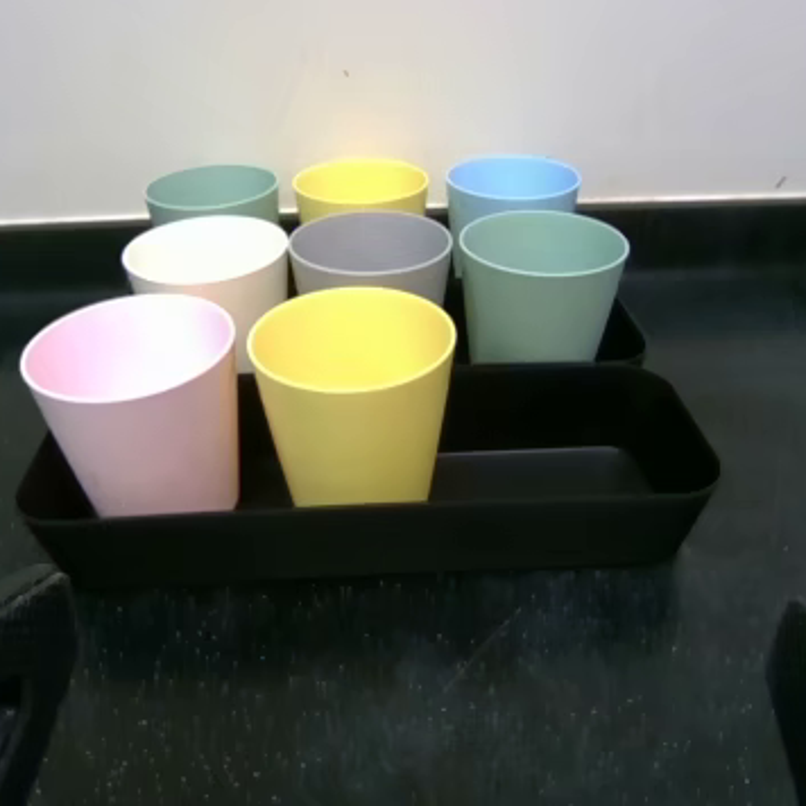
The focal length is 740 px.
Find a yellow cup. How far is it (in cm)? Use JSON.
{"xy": [352, 345], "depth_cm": 30.5}
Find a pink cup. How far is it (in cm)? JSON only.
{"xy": [125, 367], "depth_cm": 30.2}
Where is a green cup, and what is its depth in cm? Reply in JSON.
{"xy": [515, 243], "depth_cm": 38.3}
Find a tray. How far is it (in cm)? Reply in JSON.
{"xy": [573, 478], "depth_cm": 33.6}
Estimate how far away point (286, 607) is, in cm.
28.1
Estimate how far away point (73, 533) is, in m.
0.27
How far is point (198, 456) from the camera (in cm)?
27.5
